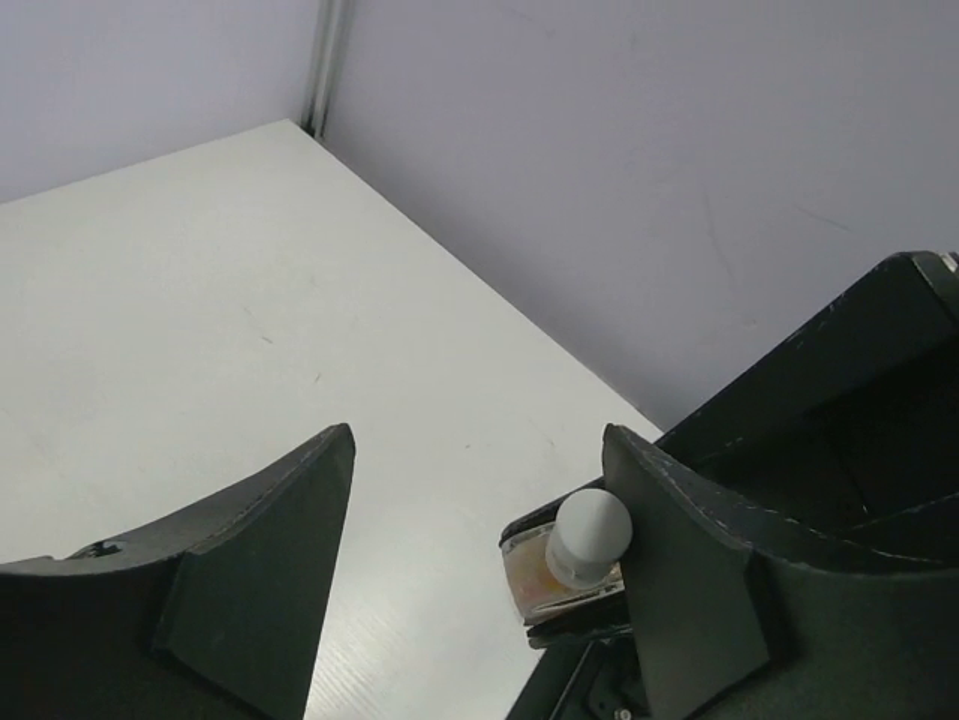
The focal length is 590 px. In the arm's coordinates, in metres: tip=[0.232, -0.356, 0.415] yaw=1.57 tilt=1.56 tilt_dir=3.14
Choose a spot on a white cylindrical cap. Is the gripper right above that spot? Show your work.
White cylindrical cap: at (591, 536)
Spot straight below the gripper: (295, 701)
Offset right in the picture ≈ 0.021 m
Offset up in the picture ≈ -0.029 m (as if seen from straight overhead; perspective puts the point's pixel above the landing spot)
Picture right, in the arm's axes = (cos(yaw), sin(yaw)) = (cos(1.57), sin(1.57)) = (0.001, 1.000)
Picture up, in the arm's axes = (-sin(yaw), cos(yaw)) = (-1.000, 0.001)
Move = offset right × picture right + offset up × picture up = 0.021 × (0.001, 1.000) + (-0.029) × (-1.000, 0.001) = (0.029, 0.021) m
Target = tip + move = (0.232, -0.356) + (0.029, 0.021) = (0.261, -0.335) m
Length of the move = √(0.029² + 0.021²) = 0.036 m
Lined up (within 0.02 m)? 0.036 ≥ 0.02, so no
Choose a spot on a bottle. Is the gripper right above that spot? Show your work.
Bottle: at (561, 563)
Spot straight below the gripper: (295, 701)
Offset right in the picture ≈ 0.020 m
Offset up in the picture ≈ -0.031 m (as if seen from straight overhead; perspective puts the point's pixel above the landing spot)
Picture right, in the arm's axes = (cos(yaw), sin(yaw)) = (cos(1.57), sin(1.57)) = (0.001, 1.000)
Picture up, in the arm's axes = (-sin(yaw), cos(yaw)) = (-1.000, 0.001)
Move = offset right × picture right + offset up × picture up = 0.020 × (0.001, 1.000) + (-0.031) × (-1.000, 0.001) = (0.031, 0.020) m
Target = tip + move = (0.232, -0.356) + (0.031, 0.020) = (0.263, -0.336) m
Length of the move = √(0.031² + 0.020²) = 0.037 m
Lined up (within 0.02 m)? 0.037 ≥ 0.02, so no
